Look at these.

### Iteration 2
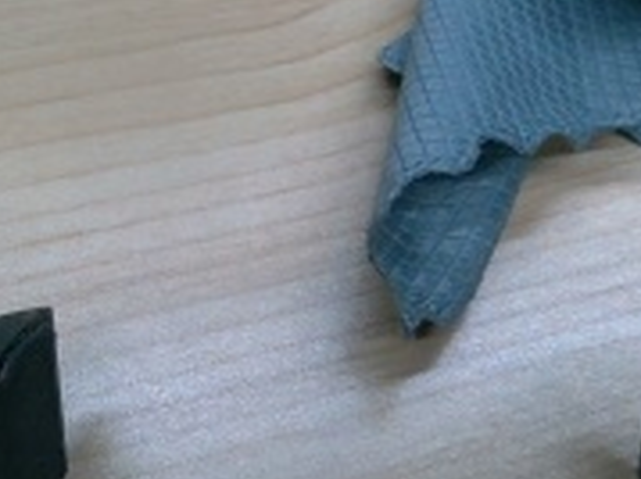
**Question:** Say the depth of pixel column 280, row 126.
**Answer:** 0.130 meters

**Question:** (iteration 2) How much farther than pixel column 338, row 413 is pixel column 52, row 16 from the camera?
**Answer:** 0.040 meters


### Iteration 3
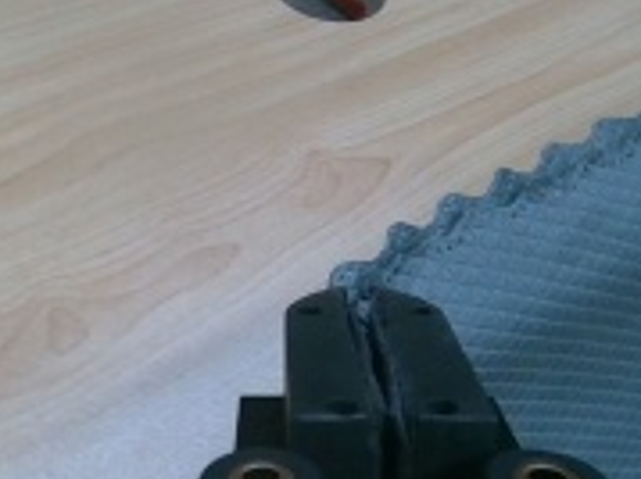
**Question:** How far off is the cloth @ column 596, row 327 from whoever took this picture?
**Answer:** 0.130 meters

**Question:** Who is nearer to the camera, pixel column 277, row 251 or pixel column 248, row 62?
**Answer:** pixel column 277, row 251

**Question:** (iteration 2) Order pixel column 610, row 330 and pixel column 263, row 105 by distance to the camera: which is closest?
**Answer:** pixel column 610, row 330

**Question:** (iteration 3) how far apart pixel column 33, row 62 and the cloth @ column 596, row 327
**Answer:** 0.216 meters

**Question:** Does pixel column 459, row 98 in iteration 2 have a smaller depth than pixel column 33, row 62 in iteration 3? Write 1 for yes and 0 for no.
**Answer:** 1

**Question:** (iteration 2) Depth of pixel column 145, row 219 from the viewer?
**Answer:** 0.118 meters

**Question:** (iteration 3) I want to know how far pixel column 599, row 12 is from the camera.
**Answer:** 0.359 meters

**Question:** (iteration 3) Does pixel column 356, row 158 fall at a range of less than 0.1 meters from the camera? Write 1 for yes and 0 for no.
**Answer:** 0

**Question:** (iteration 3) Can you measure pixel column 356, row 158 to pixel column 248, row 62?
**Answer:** 0.058 meters

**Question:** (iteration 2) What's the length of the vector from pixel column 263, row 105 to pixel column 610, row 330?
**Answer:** 0.066 meters

